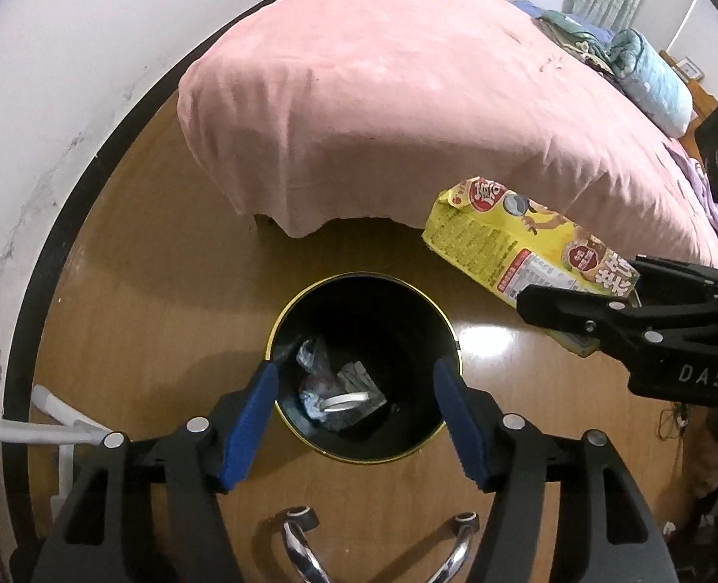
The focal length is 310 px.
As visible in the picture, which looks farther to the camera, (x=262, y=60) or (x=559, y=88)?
(x=559, y=88)

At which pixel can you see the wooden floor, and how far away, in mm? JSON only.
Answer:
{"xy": [153, 288], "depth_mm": 584}

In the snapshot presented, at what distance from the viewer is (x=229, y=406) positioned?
8.3cm

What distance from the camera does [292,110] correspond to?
31.8 cm

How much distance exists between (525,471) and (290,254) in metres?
0.656

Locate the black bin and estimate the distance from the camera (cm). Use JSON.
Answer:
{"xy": [366, 370], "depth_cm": 56.4}

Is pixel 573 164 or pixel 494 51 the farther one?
pixel 494 51

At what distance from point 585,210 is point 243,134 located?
56.7cm

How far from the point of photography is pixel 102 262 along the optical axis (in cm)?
57.8

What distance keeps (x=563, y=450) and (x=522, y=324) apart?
73.6 cm

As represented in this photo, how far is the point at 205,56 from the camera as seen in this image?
30.6 centimetres

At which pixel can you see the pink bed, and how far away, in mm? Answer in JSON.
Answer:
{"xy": [401, 99], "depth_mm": 315}

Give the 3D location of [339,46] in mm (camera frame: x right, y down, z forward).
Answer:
(-27, -370, 350)

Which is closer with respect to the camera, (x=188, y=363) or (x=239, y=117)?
(x=239, y=117)

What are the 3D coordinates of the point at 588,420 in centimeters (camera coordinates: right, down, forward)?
(65.6, 36.9, 62.7)

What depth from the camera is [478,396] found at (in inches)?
3.59

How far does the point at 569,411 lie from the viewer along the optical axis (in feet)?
2.068

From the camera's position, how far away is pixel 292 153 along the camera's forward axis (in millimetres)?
349

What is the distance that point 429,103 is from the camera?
31.8cm

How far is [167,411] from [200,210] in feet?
1.595
